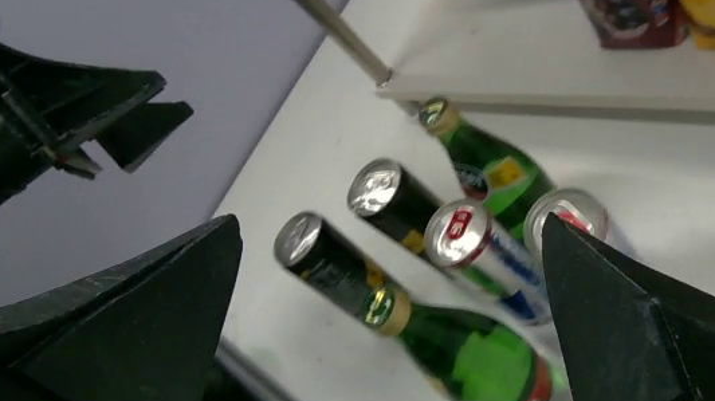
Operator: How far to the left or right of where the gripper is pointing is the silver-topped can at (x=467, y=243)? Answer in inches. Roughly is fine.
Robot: Just about 2 in right.
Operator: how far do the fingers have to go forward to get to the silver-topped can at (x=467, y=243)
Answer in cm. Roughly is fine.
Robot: Approx. 11 cm.
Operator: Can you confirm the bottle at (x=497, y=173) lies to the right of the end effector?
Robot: Yep.
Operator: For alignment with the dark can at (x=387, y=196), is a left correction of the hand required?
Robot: Yep.
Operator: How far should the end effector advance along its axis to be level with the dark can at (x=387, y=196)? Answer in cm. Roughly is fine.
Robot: About 16 cm, forward only.
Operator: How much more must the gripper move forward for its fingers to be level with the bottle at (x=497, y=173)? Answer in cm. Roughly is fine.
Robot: 17 cm along the approach axis.
